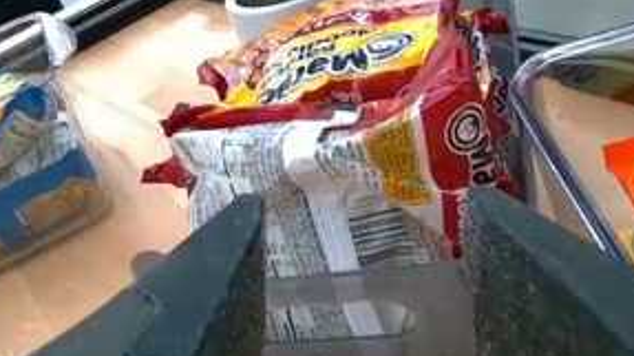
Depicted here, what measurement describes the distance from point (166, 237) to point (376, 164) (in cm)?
22.0

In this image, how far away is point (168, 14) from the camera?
733 mm

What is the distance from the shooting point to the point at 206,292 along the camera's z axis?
73 millimetres

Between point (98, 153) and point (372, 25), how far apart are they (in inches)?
12.11

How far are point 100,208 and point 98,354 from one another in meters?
0.40

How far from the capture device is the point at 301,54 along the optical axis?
278mm

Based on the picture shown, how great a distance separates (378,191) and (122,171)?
1.016 feet

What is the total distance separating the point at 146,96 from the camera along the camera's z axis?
22.77 inches

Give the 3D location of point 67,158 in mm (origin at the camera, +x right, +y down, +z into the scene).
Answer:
(-149, -12, 421)

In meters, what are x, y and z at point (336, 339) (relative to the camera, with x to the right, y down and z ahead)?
(0.006, 0.055, 0.250)

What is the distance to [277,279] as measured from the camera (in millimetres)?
246

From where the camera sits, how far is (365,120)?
0.22 meters

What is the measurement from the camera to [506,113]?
0.23 m

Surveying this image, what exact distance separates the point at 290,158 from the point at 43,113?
24.0 cm

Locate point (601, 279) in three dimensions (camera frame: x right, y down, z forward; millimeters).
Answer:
(30, 11, 78)

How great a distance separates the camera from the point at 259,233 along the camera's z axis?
9.2 cm

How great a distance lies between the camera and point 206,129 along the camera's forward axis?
244 mm
